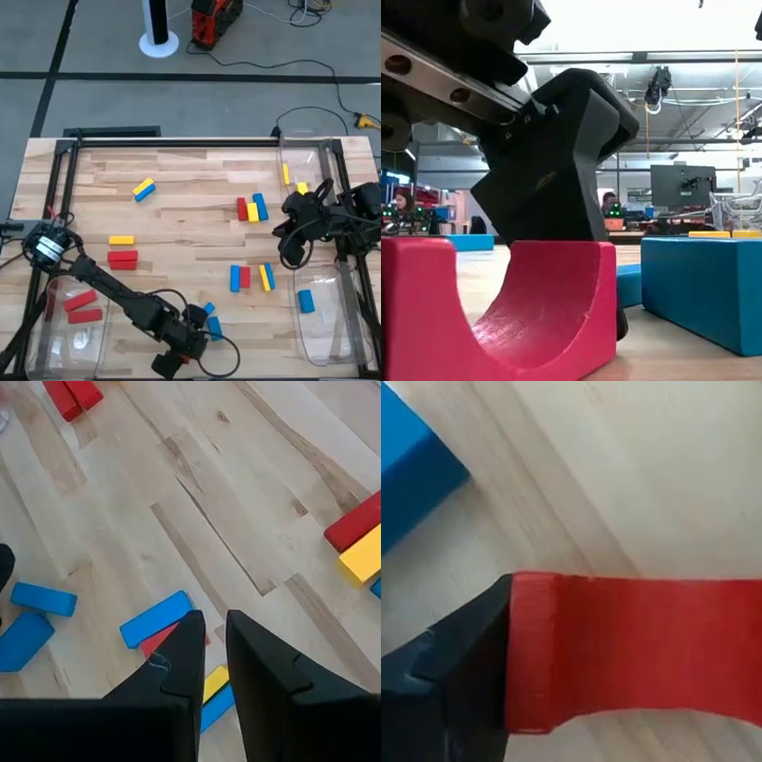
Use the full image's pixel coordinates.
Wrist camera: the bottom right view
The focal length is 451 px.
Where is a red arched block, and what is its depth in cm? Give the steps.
Location: (665, 651)
Opposite edges: (665, 708), (667, 579)
Apparent span = √((667 - 665)² + (708 - 579)²) = 129 px
Actual span ≈ 2.5 cm
Depth = focal length × actual span / apparent span = 451 × 2.5 / 129 = 8.7 cm
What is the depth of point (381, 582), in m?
0.111
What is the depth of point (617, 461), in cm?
12.2
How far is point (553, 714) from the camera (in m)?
0.084
